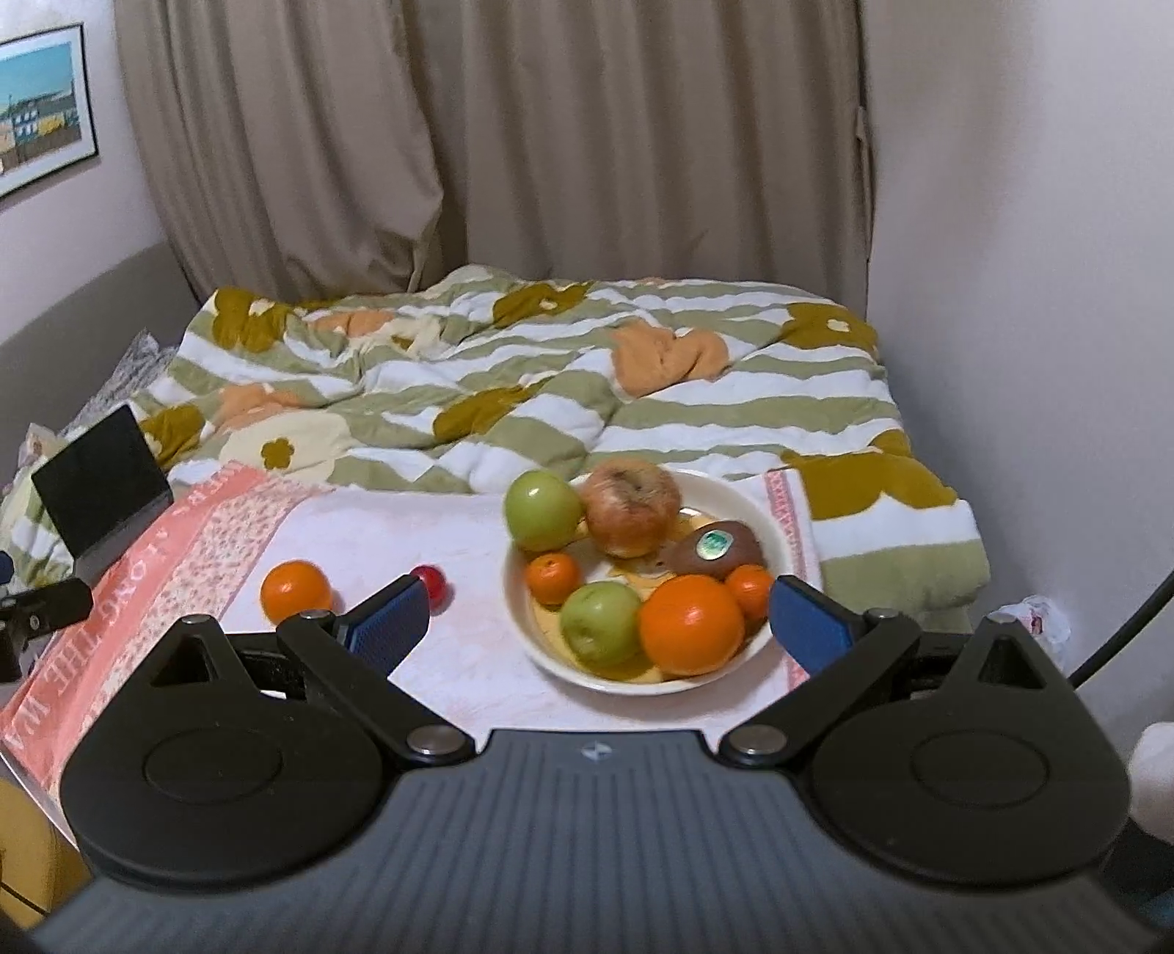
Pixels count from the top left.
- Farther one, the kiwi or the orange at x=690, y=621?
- The kiwi
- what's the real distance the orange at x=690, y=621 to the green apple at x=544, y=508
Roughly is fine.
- About 13cm
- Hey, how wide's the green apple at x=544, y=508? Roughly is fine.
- About 5cm
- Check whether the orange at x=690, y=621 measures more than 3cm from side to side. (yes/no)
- Yes
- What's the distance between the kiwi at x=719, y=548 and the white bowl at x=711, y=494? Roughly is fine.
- About 8cm
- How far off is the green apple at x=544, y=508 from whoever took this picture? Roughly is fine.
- About 36cm
